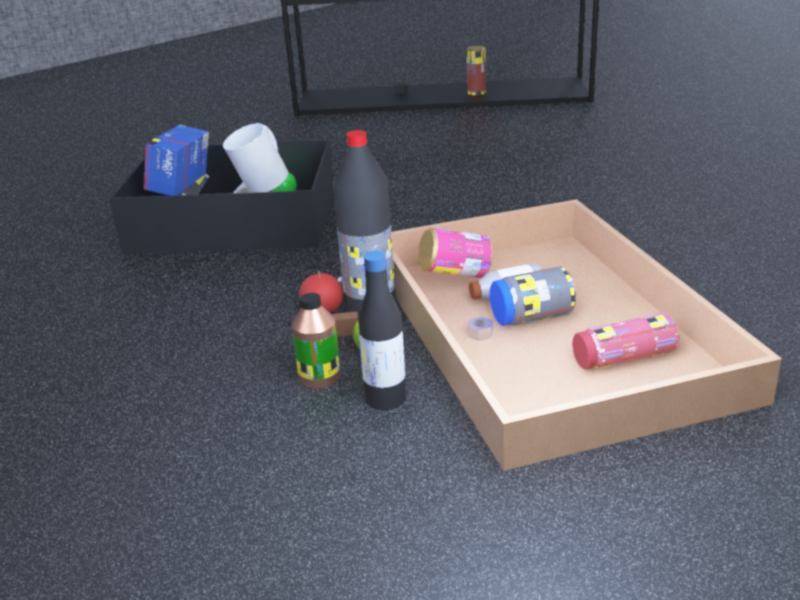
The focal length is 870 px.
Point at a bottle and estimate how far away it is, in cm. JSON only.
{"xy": [381, 338], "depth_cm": 117.6}
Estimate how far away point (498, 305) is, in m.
1.394
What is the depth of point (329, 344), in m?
1.267
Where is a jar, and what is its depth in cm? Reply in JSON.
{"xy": [532, 296], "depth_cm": 136.7}
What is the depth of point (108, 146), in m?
2.351
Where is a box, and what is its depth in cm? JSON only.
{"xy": [175, 160], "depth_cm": 171.1}
